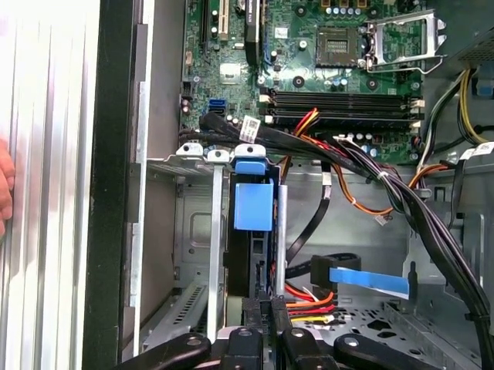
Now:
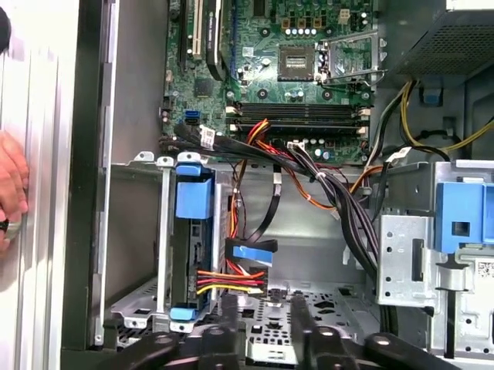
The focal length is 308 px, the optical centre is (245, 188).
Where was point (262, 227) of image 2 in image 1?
[304, 235]
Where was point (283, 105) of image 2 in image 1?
[323, 94]
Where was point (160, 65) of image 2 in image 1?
[178, 46]
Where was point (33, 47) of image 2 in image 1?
[19, 21]
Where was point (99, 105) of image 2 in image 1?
[132, 80]
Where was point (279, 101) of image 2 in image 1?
[317, 90]
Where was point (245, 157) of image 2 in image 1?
[290, 153]
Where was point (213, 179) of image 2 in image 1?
[276, 179]
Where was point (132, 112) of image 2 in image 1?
[155, 96]
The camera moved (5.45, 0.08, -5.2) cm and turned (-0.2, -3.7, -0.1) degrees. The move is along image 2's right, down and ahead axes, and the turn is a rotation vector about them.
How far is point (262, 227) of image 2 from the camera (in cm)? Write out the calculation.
In image 1: (304, 235)
Lens distortion: small
With the camera's turn undone = (304, 235) rotated by (0.2, 3.7, 0.1) degrees = (325, 235)
Disparity in x = 325 - 262 = 63 px
Pixels from centre = 325 - 245 = 80 px
Depth = (focal length * move right - pixels from centre * move ahead) / disparity = (308 * 5.45 - 80 * (-5.2)) / 63 = (1678.6 - (-416)) / 63 = 2094.6 / 63 = 33.2 cm
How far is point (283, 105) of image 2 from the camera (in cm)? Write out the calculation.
In image 1: (323, 94)
Lens distortion: small
With the camera's turn undone = (323, 94) rotated by (0.2, 3.7, 0.1) degrees = (345, 91)
Disparity in x = 345 - 283 = 62 px
Pixels from centre = 345 - 245 = 100 px
Depth = (focal length * move right - pixels from centre * move ahead) / disparity = (308 * 5.45 - 100 * (-5.2)) / 62 = (1678.6 - (-520)) / 62 = 2198.6 / 62 = 35.5 cm
